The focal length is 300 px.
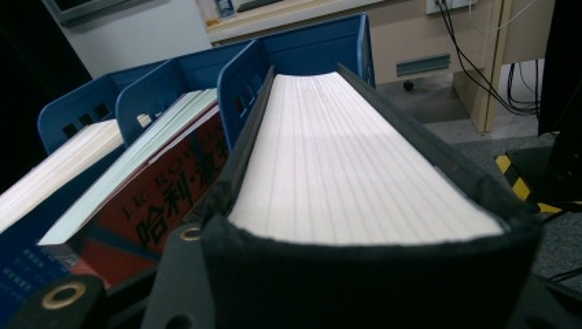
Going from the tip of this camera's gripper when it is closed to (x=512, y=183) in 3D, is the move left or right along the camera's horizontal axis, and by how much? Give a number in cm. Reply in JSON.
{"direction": "right", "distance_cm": 85.1}

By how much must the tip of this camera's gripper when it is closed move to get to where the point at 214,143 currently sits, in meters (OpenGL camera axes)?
(-0.067, 0.025, -0.118)

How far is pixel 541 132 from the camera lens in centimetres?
106.5

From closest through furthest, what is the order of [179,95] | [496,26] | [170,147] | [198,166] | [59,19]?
[170,147], [198,166], [179,95], [496,26], [59,19]

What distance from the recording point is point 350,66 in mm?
230

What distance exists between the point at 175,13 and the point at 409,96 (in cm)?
137.6

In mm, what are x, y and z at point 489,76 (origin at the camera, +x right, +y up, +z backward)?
(844, 377, -1247)

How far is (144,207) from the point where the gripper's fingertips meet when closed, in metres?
0.119

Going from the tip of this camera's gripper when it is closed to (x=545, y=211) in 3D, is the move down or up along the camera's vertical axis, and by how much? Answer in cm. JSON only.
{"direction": "down", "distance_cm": 15.1}

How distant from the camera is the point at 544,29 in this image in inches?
43.46

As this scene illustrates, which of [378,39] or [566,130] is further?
[378,39]

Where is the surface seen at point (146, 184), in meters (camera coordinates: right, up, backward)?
(-0.086, -0.011, -0.177)

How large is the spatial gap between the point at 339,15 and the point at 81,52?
1.303 meters

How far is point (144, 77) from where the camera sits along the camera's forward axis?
0.741 feet

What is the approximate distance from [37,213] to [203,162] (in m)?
0.101

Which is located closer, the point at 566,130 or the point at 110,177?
the point at 110,177

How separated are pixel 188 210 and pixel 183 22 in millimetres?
1397

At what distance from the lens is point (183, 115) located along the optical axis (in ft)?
0.738

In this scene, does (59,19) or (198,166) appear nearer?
(198,166)

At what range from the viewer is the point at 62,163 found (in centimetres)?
20.8

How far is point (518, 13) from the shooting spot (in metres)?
1.079

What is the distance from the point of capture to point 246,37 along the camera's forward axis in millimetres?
1337

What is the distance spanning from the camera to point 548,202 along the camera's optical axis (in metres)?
1.003

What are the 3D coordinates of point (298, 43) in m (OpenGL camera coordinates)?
(0.007, 0.094, -0.229)

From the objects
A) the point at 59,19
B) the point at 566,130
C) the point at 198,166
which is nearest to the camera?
the point at 198,166

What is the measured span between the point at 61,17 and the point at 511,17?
1947 millimetres

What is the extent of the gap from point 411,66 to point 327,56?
1225 millimetres
